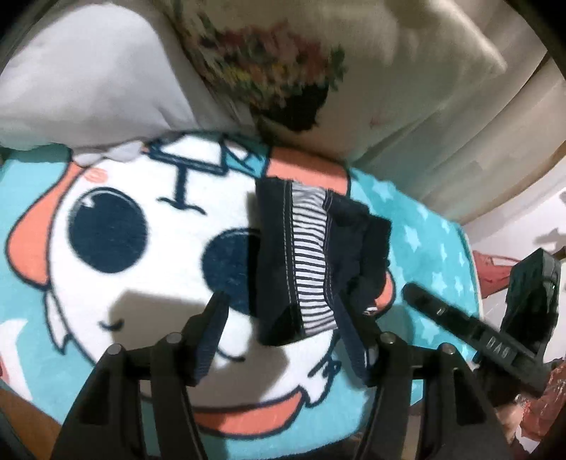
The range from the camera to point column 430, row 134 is 11 inches.
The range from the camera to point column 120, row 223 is 7 inches.
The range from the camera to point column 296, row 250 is 7 inches.
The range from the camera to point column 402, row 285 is 12 inches.
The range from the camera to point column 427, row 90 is 6 inches.
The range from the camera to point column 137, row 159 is 8 inches.
